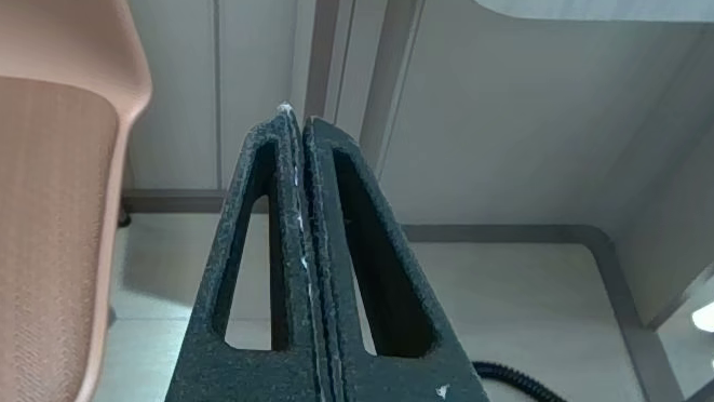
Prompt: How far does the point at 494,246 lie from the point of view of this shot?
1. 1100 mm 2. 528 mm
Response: 1

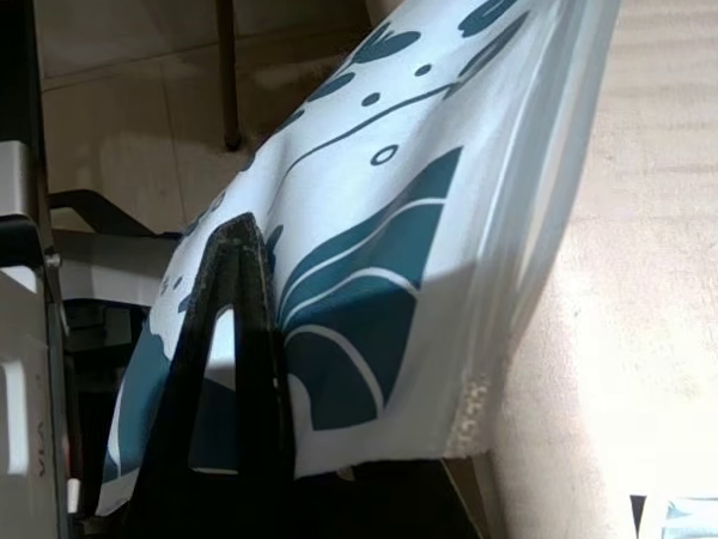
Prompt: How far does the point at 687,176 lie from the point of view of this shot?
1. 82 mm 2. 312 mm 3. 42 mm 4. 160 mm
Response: 2

